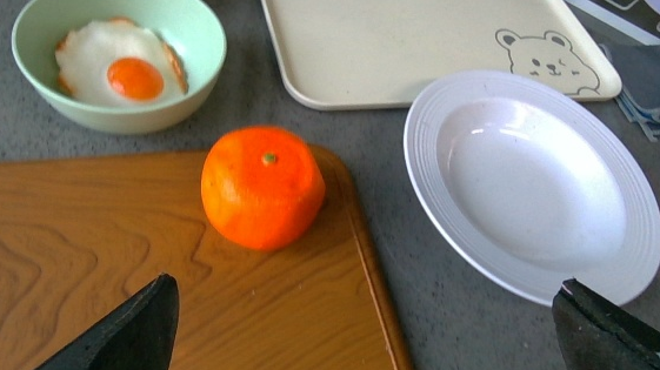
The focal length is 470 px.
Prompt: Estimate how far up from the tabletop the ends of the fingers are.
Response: 7.2 in.

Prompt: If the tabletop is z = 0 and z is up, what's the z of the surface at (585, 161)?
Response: 0.8 in.

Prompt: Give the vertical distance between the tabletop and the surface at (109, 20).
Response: 1.2 in.

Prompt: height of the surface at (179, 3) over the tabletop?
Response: 1.9 in.

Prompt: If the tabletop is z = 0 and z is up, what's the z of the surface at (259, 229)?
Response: 2.0 in.

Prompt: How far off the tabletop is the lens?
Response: 10.8 in.

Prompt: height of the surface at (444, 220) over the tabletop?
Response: 1.1 in.

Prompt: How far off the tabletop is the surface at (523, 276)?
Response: 1.1 in.

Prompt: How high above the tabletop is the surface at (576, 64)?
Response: 0.0 in.

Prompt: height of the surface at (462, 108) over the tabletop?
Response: 1.0 in.

